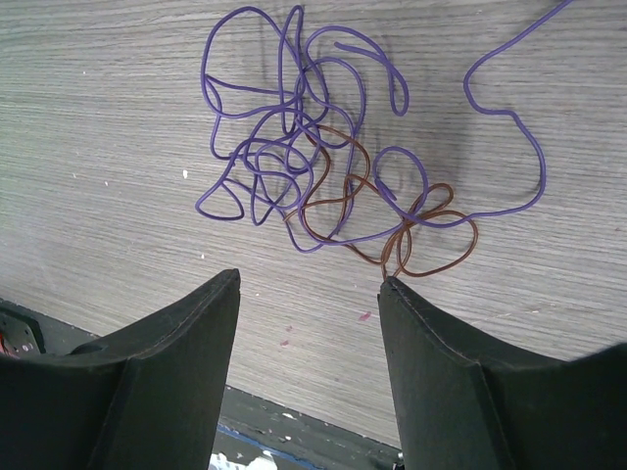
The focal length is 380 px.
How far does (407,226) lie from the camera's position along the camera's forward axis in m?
0.19

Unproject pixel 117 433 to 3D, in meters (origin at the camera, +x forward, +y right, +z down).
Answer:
(0.062, -0.032, 0.032)

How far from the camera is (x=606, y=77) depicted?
149 mm

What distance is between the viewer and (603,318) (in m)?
0.19

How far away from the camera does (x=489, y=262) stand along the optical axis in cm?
19.7

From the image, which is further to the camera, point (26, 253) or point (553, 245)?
point (26, 253)

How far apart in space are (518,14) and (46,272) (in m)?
0.43

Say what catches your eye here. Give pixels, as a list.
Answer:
- brown cable [407,220]

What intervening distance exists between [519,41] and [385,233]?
0.11 meters

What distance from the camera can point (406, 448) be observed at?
0.343 ft

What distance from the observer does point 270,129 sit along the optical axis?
21.6cm

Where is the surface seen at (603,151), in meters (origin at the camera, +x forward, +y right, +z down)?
(0.159, 0.121, -0.035)

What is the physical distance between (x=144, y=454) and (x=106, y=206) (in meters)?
0.27

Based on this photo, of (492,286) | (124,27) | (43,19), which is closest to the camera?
(492,286)

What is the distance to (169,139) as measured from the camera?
0.25m

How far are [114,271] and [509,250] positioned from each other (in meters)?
0.31

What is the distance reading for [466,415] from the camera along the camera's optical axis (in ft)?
0.21

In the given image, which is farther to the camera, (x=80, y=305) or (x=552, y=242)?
(x=80, y=305)
